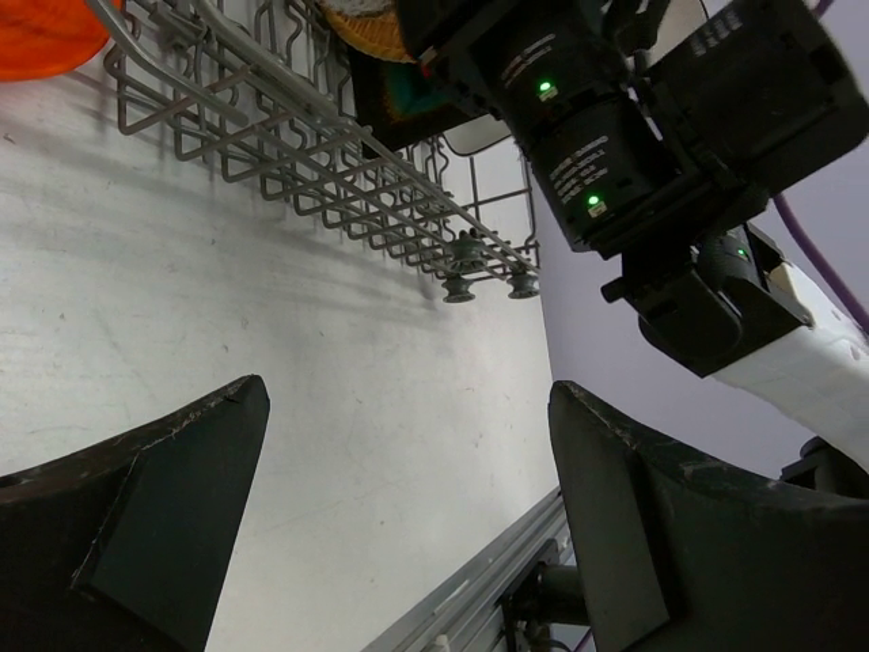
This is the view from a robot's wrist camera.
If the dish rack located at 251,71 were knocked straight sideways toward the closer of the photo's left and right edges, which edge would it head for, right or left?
left
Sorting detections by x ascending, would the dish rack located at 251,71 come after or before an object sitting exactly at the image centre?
before
